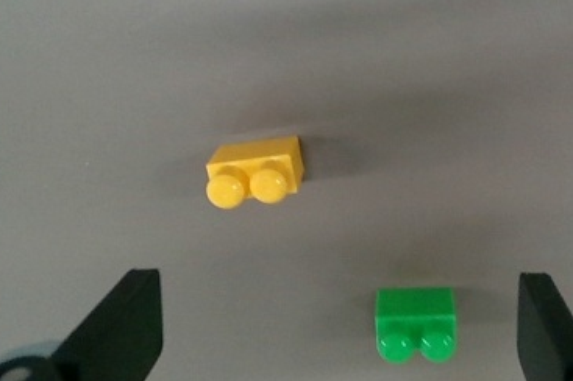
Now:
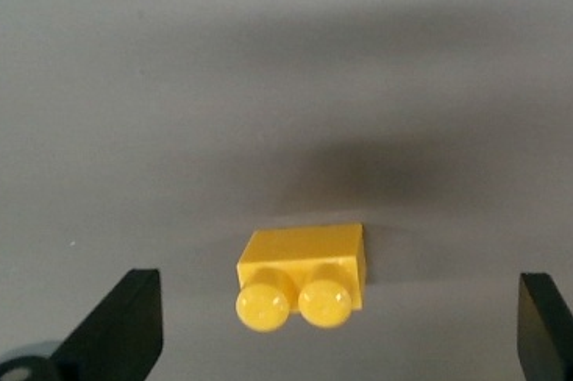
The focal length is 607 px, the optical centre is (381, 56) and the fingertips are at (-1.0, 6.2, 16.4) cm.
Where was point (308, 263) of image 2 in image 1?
[256, 161]
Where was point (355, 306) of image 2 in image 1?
[291, 189]
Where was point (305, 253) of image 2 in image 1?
[254, 155]
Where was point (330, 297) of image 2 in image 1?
[271, 181]
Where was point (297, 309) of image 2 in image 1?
[250, 193]
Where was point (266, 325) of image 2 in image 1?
[228, 203]
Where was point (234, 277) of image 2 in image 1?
[205, 173]
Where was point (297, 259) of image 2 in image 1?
[248, 159]
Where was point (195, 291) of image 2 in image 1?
[180, 193]
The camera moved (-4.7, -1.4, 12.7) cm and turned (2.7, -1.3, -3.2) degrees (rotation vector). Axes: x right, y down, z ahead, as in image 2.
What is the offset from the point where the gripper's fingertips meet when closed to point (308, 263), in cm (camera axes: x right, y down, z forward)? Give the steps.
Match in image 1: (256, 161)
Lens distortion: small
With the camera's turn undone = (256, 161) rotated by (-2.7, 1.3, 3.2) degrees = (263, 183)
Parallax in y = 183 - 263 = -80 px
Pixels from centre = 183 - 56 = 127 px
Depth = (focal length * move down - pixels from centre * move ahead) / parallax = (607 * (-1.4) - 127 * 12.7) / (-80) = (-849.8 - 1612.9) / (-80) = -2462.7 / (-80) = 30.8 cm
Right of the camera = (x - centre x) * depth / focal length = (308 - 381) * 30.8 / 607 = -3.7 cm
Down from the camera = (y - centre y) * depth / focal length = (263 - 56) * 30.8 / 607 = 10.5 cm
From the fingertips = (right, down, depth) - fingertips = (-3.7, 10.5, 30.8) - (-1.0, 6.2, 16.4) = (-2.7, 4.3, 14.4) cm
Between the fingers? no
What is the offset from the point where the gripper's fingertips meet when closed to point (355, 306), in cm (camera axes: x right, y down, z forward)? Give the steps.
Match in image 1: (291, 189)
Lens distortion: small
With the camera's turn undone = (291, 189) rotated by (-2.7, 1.3, 3.2) degrees = (296, 214)
Parallax in y = 214 - 306 = -92 px
Pixels from centre = 214 - 56 = 158 px
Depth = (focal length * move down - pixels from centre * move ahead) / parallax = (607 * (-1.4) - 158 * 12.7) / (-92) = (-849.8 - 2006.6) / (-92) = -2856.4 / (-92) = 31.0 cm
Right of the camera = (x - centre x) * depth / focal length = (355 - 381) * 31.0 / 607 = -1.3 cm
Down from the camera = (y - centre y) * depth / focal length = (306 - 56) * 31.0 / 607 = 12.8 cm
From the fingertips = (right, down, depth) - fingertips = (-1.3, 12.8, 31.0) - (-1.0, 6.2, 16.4) = (-0.3, 6.6, 14.6) cm
Between the fingers? no
